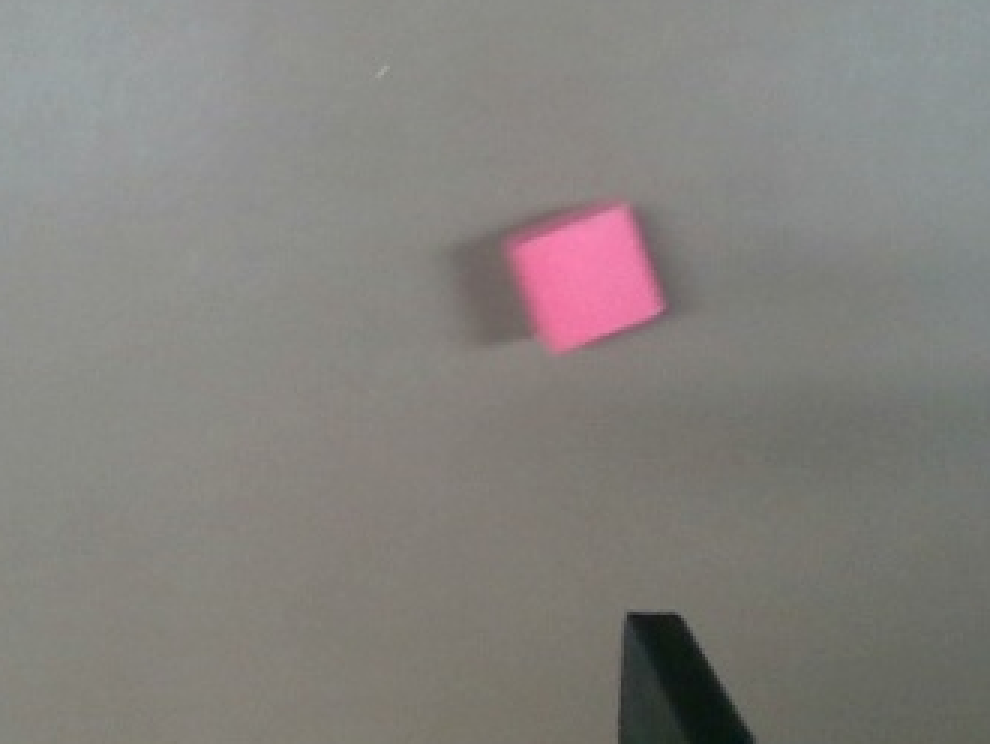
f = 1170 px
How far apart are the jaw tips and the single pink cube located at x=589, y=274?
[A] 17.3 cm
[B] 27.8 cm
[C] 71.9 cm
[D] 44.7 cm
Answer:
D
